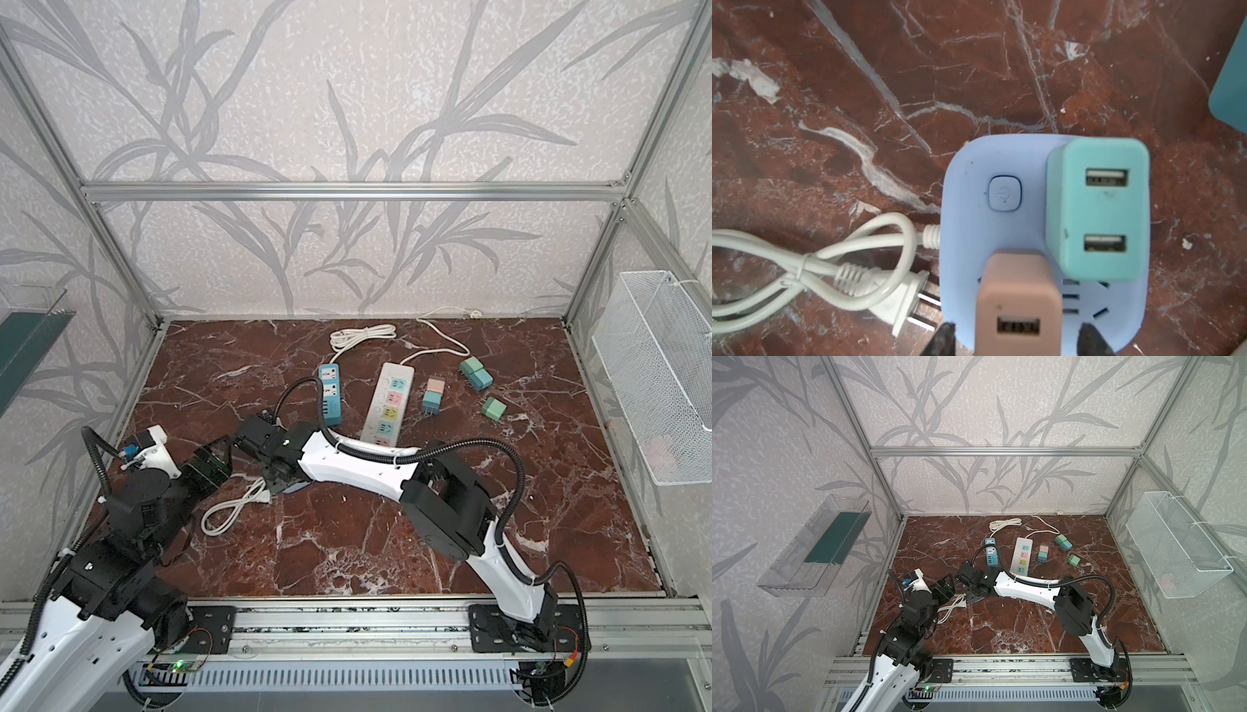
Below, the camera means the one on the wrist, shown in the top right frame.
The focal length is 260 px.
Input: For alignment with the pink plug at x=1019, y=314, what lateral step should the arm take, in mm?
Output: Roughly 3mm to the right for the pink plug at x=1019, y=314.
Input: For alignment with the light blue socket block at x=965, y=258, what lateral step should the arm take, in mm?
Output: Roughly 21mm to the left for the light blue socket block at x=965, y=258.
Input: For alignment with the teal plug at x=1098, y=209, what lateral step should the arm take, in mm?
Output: Roughly 26mm to the right for the teal plug at x=1098, y=209.
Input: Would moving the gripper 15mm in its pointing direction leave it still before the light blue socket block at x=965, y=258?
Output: yes
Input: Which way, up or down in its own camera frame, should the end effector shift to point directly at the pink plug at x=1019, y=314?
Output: Camera frame says up.
